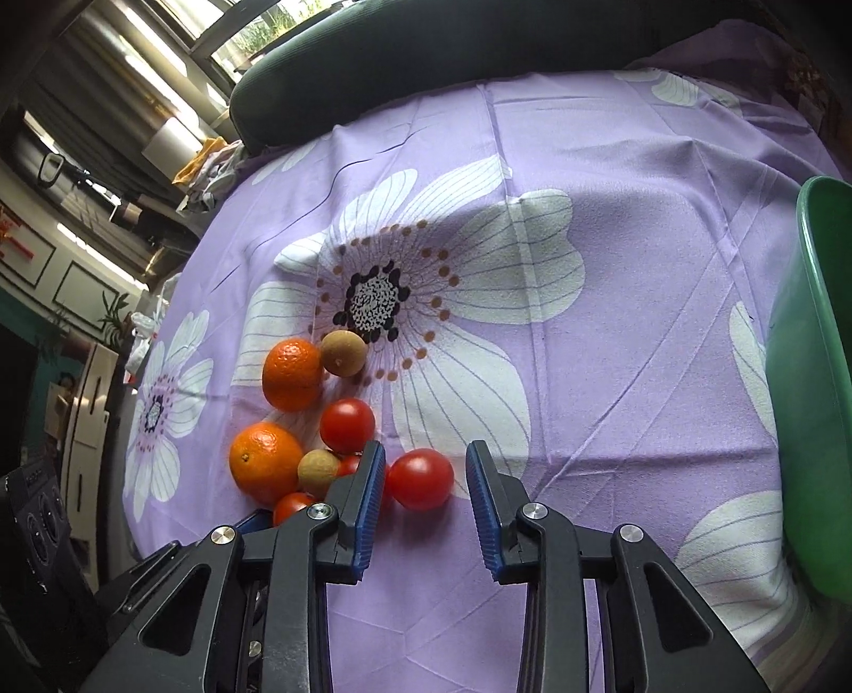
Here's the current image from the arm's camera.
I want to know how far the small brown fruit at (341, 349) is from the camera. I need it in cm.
It's about 17.6 centimetres away.
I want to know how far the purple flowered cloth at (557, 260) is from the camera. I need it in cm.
It's about 14.7 centimetres away.
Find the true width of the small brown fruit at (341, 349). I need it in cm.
Best guess: 2.6 centimetres.
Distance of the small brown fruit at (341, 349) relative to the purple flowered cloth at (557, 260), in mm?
That's roughly 122 millimetres.
